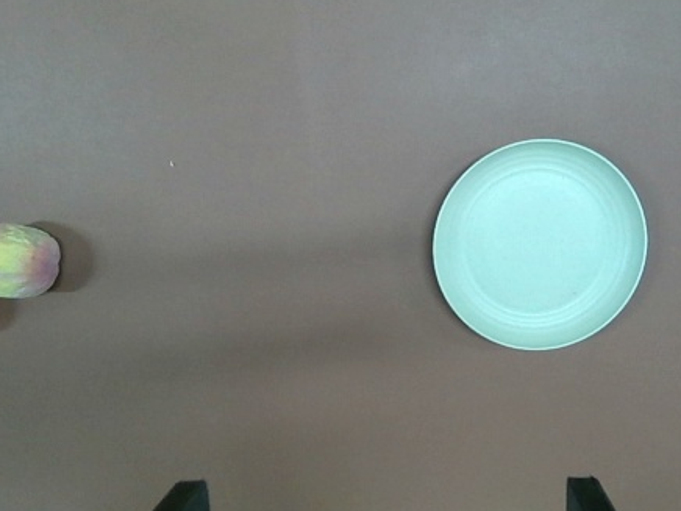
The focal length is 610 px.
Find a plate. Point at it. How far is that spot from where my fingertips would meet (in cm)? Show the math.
Where the fingertips would meet: at (388, 489), depth ~ 16.4 cm
Plate: at (541, 227), depth ~ 64.6 cm
Forward = object depth - fingertip depth = 64.6 - 16.4 = 48.2 cm
Right of the fingertips ~ 13.1 cm
Down from the fingertips ~ -10.5 cm
Distance = sqrt(forward**2 + right**2 + down**2) = sqrt(48.2**2 + 13.1**2 + (-10.5)**2) = 51.0 cm
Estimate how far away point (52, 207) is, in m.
0.648
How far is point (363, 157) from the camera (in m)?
0.634
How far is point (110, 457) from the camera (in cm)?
71.2
